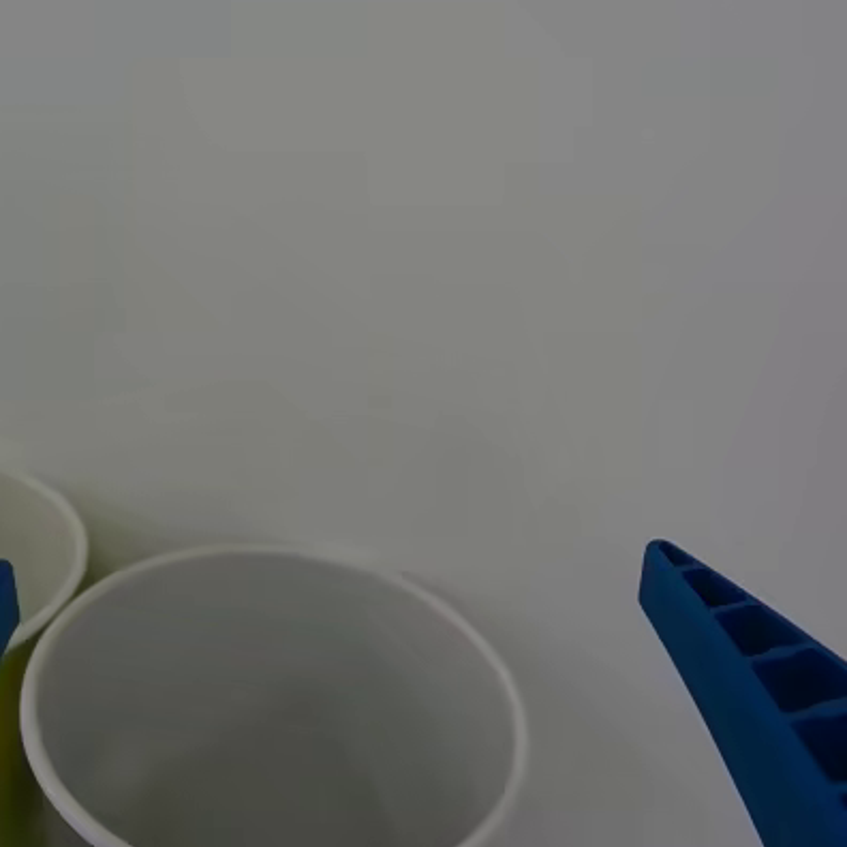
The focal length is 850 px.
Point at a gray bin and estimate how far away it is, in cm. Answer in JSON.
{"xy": [262, 801], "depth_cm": 46.9}
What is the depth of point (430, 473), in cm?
42.8
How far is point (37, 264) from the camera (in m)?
0.454
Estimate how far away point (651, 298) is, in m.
0.379
